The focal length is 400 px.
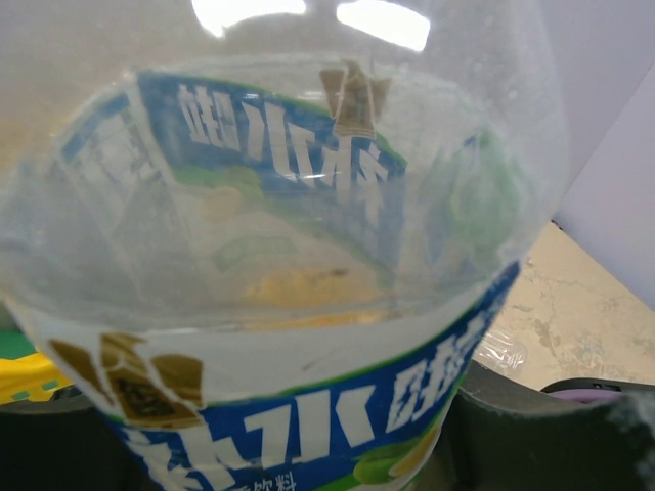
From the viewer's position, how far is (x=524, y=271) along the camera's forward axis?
77.9cm

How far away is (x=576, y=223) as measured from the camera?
0.957 meters

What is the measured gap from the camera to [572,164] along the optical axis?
2.977 feet

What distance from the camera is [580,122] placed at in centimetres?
82.0

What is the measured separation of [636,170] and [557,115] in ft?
0.712

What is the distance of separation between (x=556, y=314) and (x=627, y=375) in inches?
5.33

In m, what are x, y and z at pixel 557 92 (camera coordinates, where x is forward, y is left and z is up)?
(0.745, -0.421, 0.295)

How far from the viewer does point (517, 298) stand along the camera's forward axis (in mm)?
716

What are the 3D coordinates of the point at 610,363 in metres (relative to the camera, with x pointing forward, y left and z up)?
(0.640, -0.448, -0.187)

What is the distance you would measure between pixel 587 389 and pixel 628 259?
77.6 cm

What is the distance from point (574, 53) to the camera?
696 millimetres

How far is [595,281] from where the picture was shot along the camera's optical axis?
0.802m

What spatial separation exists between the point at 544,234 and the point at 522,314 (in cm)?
29.9

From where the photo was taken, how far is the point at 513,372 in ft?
1.932

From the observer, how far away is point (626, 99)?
820 millimetres

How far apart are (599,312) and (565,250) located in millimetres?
179

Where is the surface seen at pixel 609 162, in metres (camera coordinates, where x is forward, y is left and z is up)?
(0.874, -0.610, 0.192)
